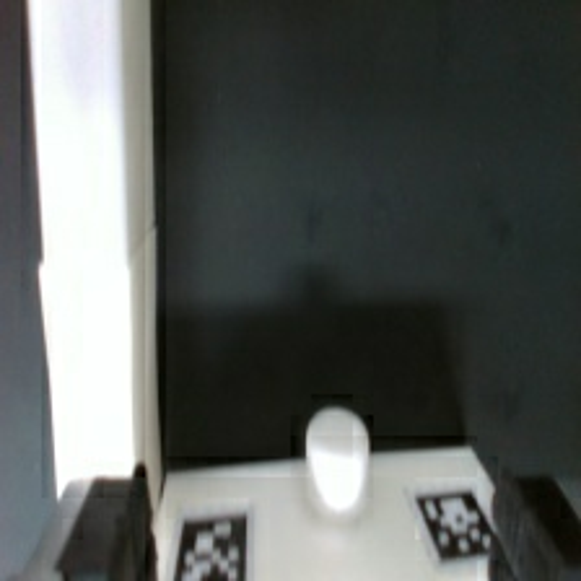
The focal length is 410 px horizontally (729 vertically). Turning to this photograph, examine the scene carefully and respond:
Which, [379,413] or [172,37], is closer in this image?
[172,37]

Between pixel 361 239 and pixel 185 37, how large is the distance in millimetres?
67

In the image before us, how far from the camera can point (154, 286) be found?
0.433 ft

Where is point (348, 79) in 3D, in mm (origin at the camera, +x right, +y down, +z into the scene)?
(17, -37, 132)

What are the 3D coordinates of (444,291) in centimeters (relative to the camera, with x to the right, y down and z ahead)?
(5.4, 0.1, 14.7)

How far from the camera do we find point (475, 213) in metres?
0.143

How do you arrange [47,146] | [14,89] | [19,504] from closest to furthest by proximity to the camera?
[47,146], [14,89], [19,504]

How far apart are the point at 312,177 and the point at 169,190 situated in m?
0.046

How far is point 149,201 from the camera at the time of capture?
125 millimetres

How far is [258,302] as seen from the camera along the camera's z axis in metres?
0.140

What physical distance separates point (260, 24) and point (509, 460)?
0.131 meters

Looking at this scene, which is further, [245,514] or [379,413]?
[379,413]

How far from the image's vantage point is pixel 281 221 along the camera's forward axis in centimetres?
13.7

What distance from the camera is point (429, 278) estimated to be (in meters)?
0.145

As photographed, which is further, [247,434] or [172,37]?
[247,434]

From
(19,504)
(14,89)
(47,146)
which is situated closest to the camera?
(47,146)

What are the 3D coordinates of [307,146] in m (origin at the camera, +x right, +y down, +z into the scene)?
(0.004, -0.026, 0.134)

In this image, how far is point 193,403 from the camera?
0.144 meters

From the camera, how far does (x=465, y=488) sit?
140 millimetres

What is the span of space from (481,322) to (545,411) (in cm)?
3.6

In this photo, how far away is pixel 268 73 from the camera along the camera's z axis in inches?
5.07

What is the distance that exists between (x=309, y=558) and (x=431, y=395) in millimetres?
61

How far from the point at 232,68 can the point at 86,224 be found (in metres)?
0.051
